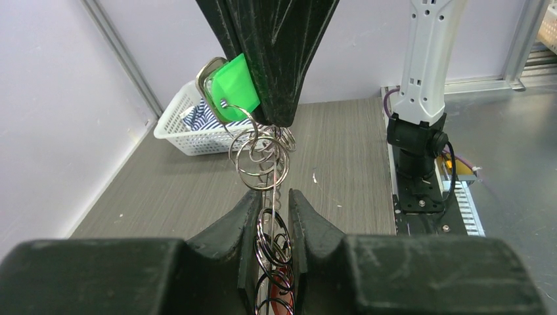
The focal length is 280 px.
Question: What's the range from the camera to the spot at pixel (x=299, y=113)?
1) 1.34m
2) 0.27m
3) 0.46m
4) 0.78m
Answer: 4)

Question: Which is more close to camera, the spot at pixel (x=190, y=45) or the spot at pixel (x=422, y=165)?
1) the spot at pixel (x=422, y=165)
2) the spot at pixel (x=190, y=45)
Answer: 1)

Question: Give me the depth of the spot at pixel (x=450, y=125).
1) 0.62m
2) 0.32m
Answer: 1)

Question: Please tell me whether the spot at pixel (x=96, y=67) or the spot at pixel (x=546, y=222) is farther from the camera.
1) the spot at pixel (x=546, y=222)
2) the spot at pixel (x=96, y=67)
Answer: 2)

